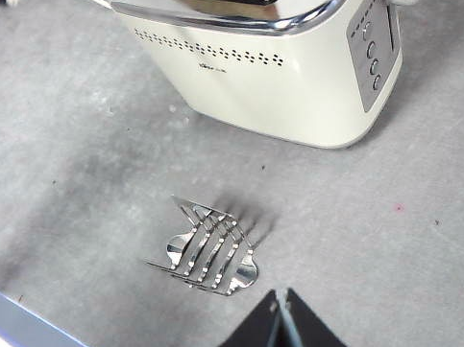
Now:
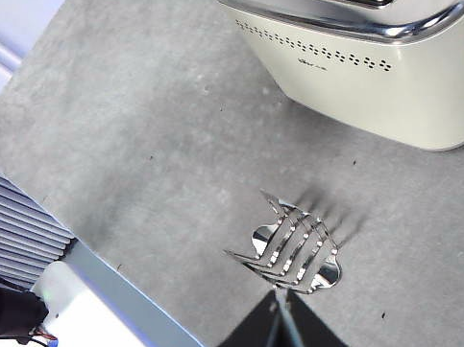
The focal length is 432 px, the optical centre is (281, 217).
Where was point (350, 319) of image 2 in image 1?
hidden
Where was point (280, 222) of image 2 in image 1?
[195, 230]
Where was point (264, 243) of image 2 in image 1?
[179, 254]
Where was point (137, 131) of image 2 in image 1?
[38, 157]
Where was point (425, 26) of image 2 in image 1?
[307, 18]
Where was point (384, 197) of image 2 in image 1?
[293, 196]
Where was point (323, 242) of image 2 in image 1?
[239, 245]
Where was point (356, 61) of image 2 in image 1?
[252, 59]
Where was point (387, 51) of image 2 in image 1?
[278, 44]
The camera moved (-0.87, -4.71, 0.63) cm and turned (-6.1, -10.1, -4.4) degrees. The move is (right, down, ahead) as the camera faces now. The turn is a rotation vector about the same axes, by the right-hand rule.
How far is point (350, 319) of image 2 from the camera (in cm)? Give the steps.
Match in image 1: hidden, so can't triangulate
Estimated depth: about 41.3 cm
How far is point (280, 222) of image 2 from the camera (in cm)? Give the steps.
Match in image 1: (195, 230)
Lens distortion: small
Without the rotation = (195, 230) rotated by (6.1, 10.1, 4.4) degrees = (273, 180)
Shift in y = 180 - 222 = -42 px
Pixels from centre = 180 - 217 = -37 px
Depth = (focal length * move down - pixels from centre * move ahead) / shift = (432 * (-4.71) - (-37) * 0.63) / (-42) = (-2034.72 - (-23.31)) / (-42) = -2011.41 / (-42) = 47.9 cm
